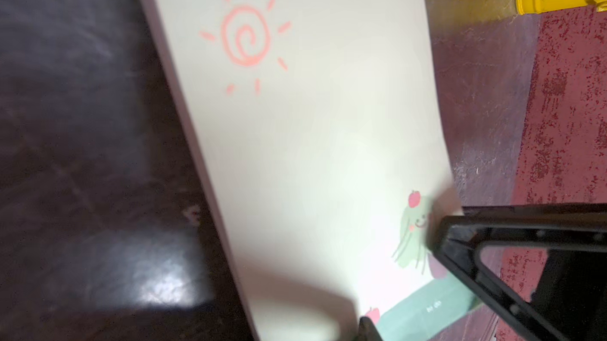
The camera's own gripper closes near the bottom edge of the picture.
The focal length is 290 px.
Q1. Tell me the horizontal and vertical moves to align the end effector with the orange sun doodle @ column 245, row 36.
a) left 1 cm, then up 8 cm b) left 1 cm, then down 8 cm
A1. a

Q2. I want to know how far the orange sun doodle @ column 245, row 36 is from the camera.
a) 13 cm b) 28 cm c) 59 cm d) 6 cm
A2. d

